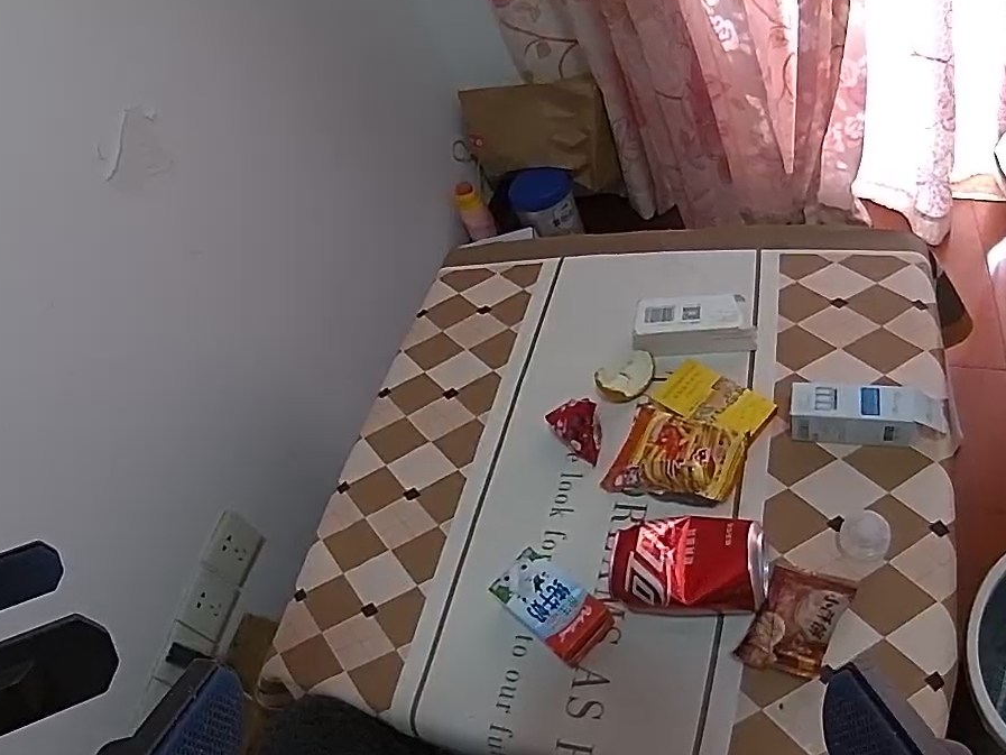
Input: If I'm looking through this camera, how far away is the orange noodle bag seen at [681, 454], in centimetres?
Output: The depth is 56.5 centimetres.
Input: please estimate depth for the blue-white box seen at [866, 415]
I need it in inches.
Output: Close to 20.0 inches.
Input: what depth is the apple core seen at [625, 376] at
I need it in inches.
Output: Its depth is about 25.3 inches.
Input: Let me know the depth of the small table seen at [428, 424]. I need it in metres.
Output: 0.702 metres or so.
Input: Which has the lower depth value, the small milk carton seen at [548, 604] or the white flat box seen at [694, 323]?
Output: The small milk carton is nearer.
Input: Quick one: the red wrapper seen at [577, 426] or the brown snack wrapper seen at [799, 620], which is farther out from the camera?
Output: Looks like the red wrapper.
